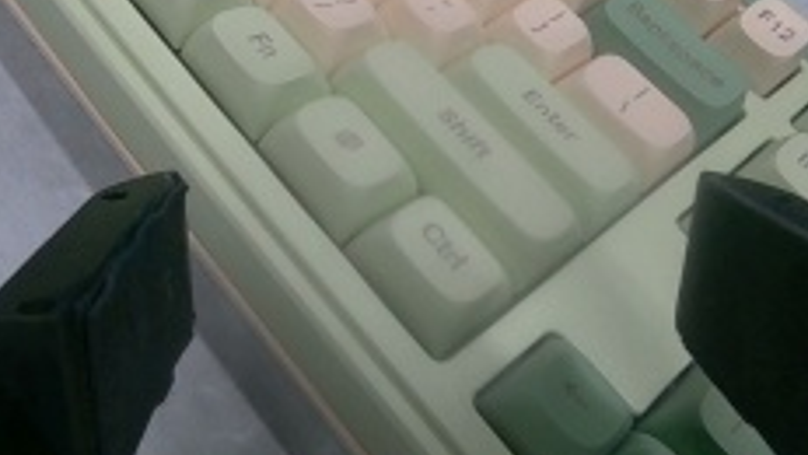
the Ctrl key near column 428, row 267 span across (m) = 0.021
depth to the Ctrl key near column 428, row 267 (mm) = 116
